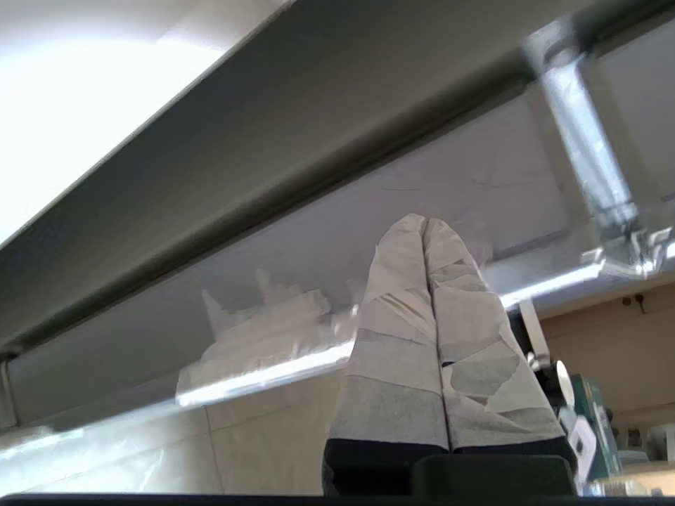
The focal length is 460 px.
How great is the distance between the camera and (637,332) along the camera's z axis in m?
2.017

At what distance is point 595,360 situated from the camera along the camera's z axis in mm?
2109

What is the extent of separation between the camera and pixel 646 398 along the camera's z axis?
1.915 m

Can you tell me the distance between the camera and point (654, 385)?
6.243 feet

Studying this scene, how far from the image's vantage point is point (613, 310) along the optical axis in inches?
83.25

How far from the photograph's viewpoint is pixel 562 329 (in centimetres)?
224.9
